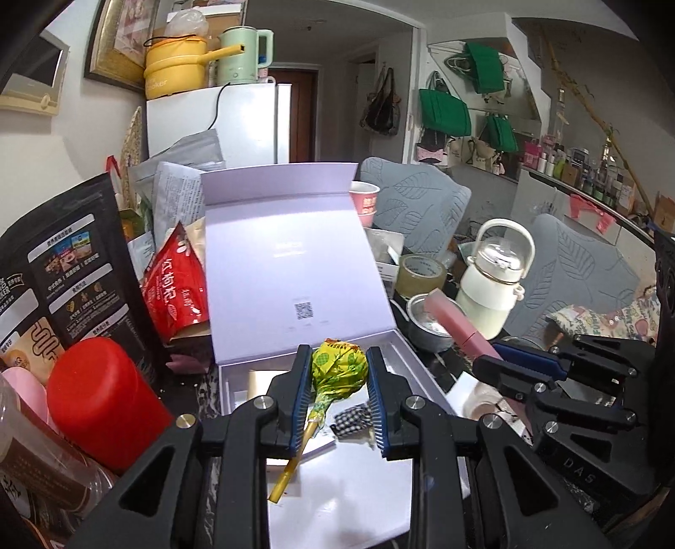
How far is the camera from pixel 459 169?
6.470 feet

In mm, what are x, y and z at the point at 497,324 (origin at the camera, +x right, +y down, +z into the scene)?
(257, 61, 353)

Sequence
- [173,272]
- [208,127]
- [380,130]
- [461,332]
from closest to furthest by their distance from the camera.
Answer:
1. [461,332]
2. [173,272]
3. [208,127]
4. [380,130]

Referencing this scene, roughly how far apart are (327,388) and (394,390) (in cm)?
3.0

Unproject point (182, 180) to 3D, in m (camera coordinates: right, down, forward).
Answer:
(-0.258, -0.176, 0.352)

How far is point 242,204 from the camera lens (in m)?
0.341

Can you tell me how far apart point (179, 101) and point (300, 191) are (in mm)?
671

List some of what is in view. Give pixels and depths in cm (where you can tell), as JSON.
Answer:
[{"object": "black-and-white checked cloth", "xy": [352, 418], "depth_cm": 24.6}, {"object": "open lilac box", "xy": [405, 351], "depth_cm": 30.5}, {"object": "red canister", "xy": [101, 397]}, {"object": "lollipop", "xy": [338, 372], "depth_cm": 10.3}]

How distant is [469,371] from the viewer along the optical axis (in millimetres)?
334

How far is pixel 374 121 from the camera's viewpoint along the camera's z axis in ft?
6.046

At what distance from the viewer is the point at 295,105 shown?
3.021 m

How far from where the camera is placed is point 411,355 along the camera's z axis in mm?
295

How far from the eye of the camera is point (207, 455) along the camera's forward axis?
0.202 ft

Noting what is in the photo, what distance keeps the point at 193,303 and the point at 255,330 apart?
0.086 meters

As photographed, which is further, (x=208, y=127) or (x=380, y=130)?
(x=380, y=130)

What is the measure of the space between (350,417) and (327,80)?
3852mm

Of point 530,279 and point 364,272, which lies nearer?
point 364,272

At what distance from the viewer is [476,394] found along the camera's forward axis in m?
0.248
